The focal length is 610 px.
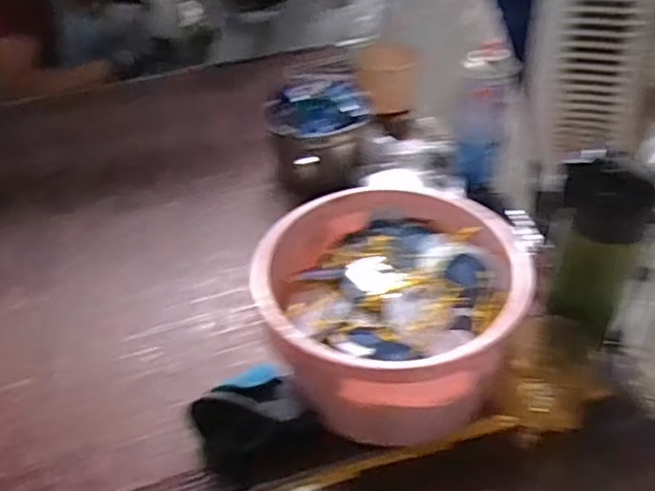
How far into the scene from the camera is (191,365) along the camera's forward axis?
0.606m

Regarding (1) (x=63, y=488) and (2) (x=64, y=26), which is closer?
(1) (x=63, y=488)

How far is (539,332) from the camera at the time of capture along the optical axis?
58.0 centimetres

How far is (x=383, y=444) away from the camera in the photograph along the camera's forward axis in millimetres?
526

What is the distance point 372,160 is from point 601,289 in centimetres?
36.2

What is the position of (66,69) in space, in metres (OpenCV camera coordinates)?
(-0.589, -0.398, 1.388)

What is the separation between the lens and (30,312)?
66.6 centimetres

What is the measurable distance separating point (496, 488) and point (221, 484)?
22.8 cm

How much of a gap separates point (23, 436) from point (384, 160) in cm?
50.3

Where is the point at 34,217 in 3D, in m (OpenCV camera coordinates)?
(-0.366, -0.035, 0.768)

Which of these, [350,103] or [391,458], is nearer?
[391,458]

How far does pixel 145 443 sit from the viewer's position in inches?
21.32

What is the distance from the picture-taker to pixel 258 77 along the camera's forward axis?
98.7cm

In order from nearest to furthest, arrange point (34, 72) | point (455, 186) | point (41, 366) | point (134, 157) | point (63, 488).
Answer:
point (63, 488), point (41, 366), point (455, 186), point (134, 157), point (34, 72)

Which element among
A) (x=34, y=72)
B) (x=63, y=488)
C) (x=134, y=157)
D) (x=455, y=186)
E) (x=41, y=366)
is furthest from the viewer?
(x=34, y=72)

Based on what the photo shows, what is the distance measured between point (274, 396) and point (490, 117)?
47.5cm

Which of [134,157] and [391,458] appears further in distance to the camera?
[134,157]

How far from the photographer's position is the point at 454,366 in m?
0.443

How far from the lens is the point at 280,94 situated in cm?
78.4

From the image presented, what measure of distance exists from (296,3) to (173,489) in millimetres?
1224

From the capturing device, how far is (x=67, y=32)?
138.8 centimetres

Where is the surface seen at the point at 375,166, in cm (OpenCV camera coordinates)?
(6.2, -10.1, 78.8)

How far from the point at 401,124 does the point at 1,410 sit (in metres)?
0.635
